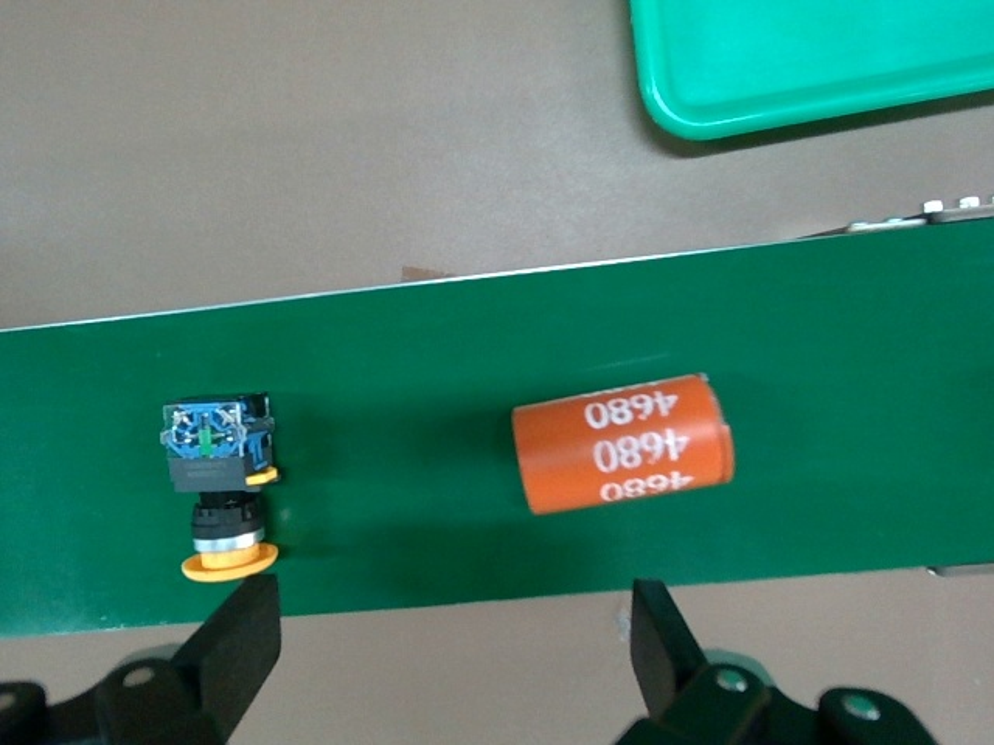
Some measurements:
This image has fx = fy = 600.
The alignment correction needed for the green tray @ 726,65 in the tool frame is 127 mm right and 200 mm up.
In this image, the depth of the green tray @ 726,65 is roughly 305 mm.
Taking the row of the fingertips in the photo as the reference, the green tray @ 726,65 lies above it.
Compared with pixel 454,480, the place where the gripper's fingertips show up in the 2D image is lower.
